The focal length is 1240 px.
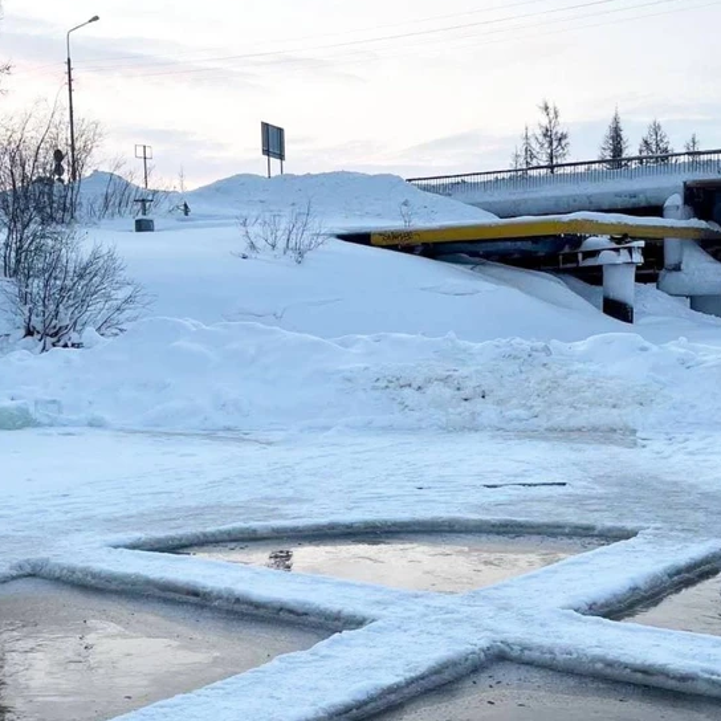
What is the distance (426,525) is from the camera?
27.7 ft

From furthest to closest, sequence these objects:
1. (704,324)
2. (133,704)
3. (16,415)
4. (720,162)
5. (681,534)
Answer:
1. (720,162)
2. (704,324)
3. (16,415)
4. (681,534)
5. (133,704)

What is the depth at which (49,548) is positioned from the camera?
7.51m

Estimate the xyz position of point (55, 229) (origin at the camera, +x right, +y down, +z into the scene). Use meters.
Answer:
(-5.76, -2.46, 23.28)

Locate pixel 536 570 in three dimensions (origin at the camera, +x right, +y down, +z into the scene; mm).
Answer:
(973, 1168, 6927)

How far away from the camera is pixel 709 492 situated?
31.8ft

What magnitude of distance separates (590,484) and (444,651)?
5191mm

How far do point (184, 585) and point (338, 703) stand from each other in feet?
6.77

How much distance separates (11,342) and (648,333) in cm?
1487

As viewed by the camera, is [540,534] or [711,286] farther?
[711,286]

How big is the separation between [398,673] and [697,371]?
1035 centimetres

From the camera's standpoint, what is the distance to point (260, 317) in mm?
24278

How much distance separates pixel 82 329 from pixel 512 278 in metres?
13.9

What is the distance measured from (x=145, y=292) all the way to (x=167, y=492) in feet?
50.5

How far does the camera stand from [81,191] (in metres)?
58.0

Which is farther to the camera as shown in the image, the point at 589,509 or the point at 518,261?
the point at 518,261

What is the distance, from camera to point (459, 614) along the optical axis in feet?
19.1

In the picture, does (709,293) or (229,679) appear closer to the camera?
(229,679)

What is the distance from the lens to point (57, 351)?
55.5ft

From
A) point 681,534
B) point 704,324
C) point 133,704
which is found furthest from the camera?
point 704,324

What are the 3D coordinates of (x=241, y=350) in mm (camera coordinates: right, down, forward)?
(-1601, -132, 16703)

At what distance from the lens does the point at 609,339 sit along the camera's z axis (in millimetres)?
15849

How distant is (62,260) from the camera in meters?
21.4
